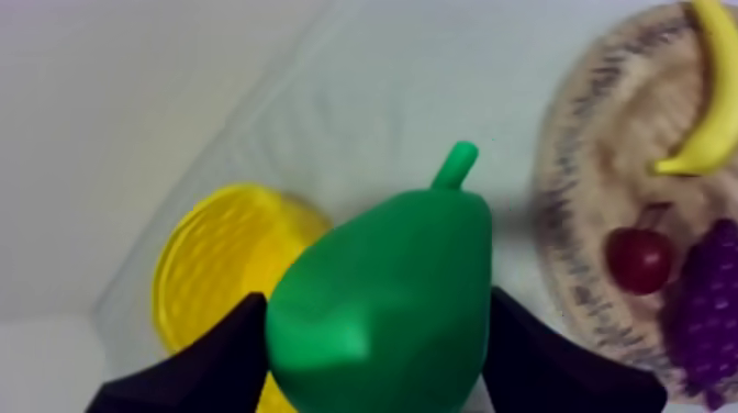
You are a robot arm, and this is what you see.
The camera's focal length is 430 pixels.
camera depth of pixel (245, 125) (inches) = 18.2
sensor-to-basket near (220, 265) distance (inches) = 16.4
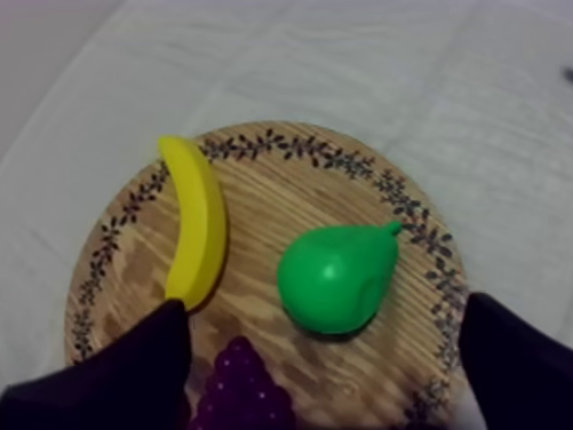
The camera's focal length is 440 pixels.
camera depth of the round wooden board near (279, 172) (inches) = 14.2
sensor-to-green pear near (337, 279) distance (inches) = 10.3
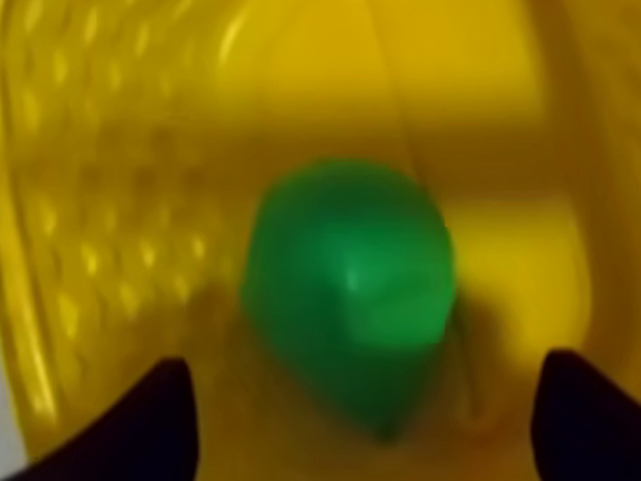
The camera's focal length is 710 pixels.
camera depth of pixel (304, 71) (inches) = 10.4
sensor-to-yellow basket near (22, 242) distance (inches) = 7.4
